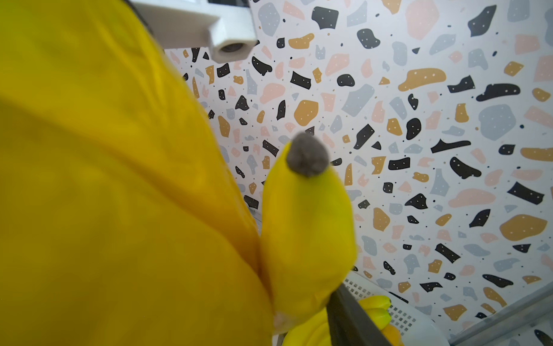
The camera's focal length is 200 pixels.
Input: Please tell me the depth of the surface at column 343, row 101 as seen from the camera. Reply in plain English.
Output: The depth at the surface at column 343, row 101 is 47.4 cm.
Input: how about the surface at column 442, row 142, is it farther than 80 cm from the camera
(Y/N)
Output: N
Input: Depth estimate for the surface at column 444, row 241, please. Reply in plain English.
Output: From the lens, the surface at column 444, row 241 is about 49.2 cm away.
